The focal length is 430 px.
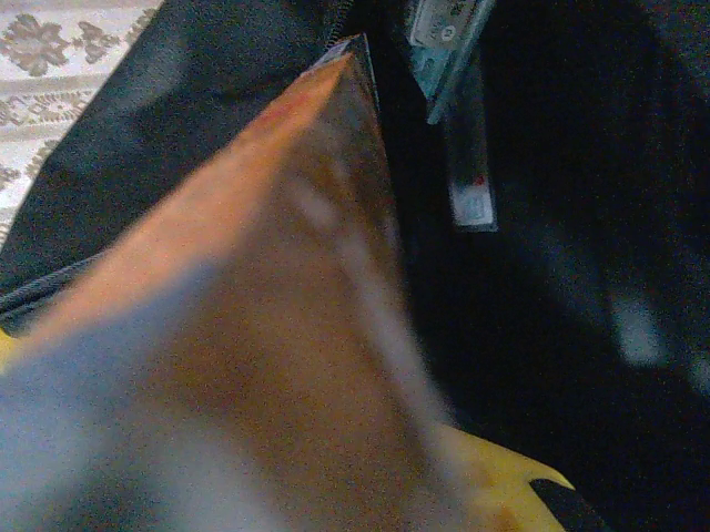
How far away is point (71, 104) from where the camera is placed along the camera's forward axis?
0.51 meters

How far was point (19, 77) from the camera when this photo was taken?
49.4 cm

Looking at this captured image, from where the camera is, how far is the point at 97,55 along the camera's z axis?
509 millimetres

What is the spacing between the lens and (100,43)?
0.51 m

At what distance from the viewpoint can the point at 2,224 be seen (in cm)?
49.9

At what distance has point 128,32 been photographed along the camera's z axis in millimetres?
515

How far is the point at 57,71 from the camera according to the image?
50.1 cm

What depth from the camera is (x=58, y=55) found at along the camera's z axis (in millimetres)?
501

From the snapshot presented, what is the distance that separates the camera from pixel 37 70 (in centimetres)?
49.7
